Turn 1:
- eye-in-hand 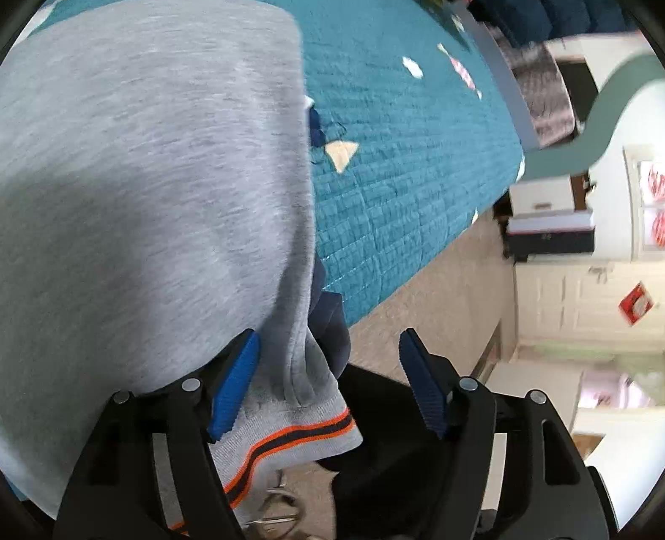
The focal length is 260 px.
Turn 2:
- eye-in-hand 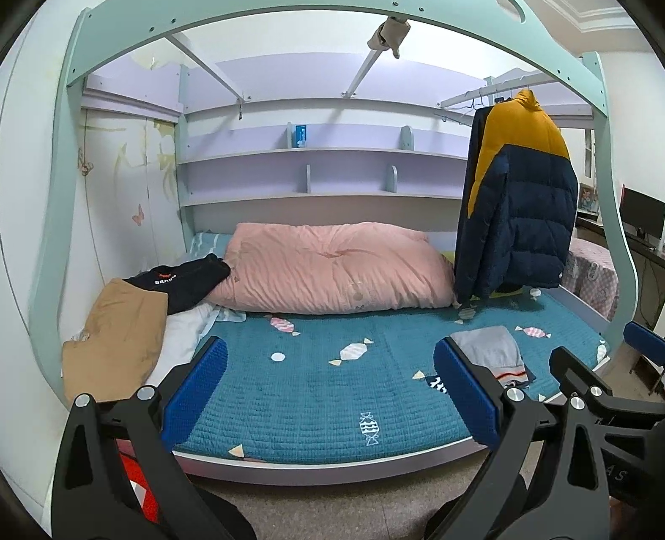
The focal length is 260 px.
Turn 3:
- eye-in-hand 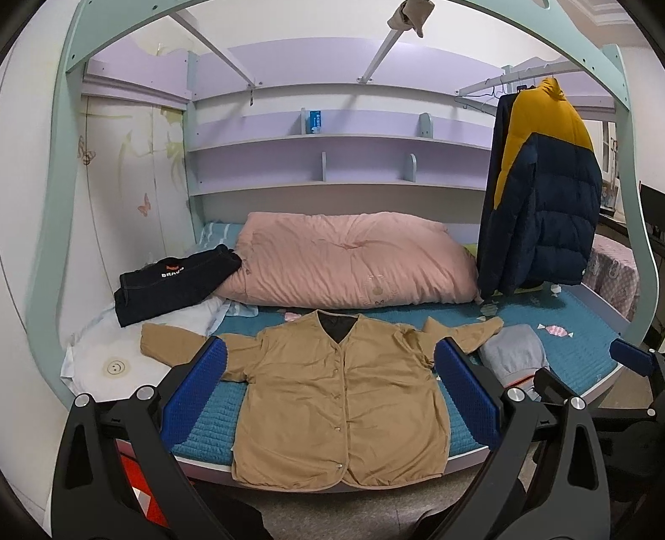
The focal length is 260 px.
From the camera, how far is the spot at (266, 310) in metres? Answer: 0.942 metres
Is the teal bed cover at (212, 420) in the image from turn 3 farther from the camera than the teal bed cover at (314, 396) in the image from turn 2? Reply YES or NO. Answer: NO
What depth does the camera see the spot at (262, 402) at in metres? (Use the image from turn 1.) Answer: 0.122 metres
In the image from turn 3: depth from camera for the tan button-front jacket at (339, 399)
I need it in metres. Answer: 0.564 metres
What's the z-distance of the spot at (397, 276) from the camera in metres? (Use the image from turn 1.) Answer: 0.239 metres
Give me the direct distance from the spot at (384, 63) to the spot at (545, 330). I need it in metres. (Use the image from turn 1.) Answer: 3.081 metres
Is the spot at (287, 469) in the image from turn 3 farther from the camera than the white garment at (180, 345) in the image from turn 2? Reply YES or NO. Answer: NO
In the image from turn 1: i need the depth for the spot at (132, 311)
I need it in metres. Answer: 0.080 metres
